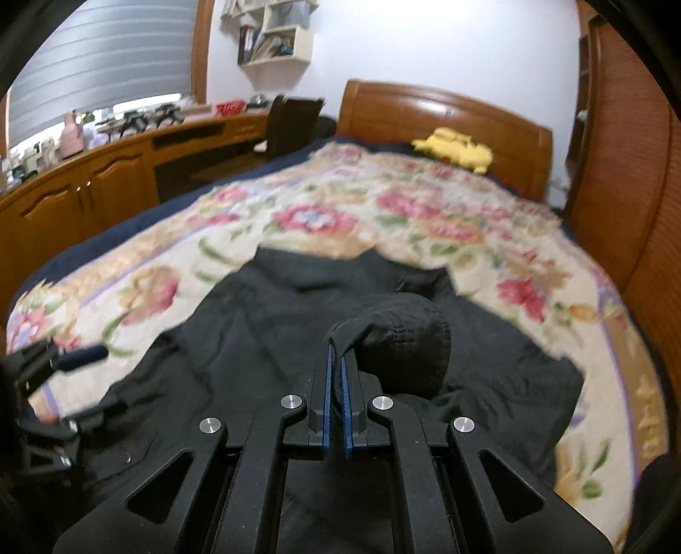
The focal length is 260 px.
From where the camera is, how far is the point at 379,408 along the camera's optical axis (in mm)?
76

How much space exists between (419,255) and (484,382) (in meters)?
0.318

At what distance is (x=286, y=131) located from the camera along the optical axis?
1.171m

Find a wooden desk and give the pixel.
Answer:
(107, 183)

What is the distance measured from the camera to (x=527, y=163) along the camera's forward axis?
46.90 inches

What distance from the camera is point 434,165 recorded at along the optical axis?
1246 mm

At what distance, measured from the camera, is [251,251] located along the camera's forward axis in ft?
1.640

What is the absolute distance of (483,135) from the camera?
1.249 m

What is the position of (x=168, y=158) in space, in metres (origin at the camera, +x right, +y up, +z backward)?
(-0.825, 0.621, -1.020)

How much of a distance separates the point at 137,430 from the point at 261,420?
25.2cm

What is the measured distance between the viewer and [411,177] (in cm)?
114.0

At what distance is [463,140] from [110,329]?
170.2 centimetres

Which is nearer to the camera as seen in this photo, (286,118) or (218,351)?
(218,351)

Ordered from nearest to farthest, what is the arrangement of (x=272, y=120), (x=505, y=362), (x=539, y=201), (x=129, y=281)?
(x=505, y=362) < (x=129, y=281) < (x=272, y=120) < (x=539, y=201)

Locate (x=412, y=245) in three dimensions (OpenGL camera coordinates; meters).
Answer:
(0.180, 0.085, -0.572)

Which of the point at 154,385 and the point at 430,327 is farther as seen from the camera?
the point at 154,385

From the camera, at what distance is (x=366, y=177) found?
3.362 ft

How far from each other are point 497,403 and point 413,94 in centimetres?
178.8
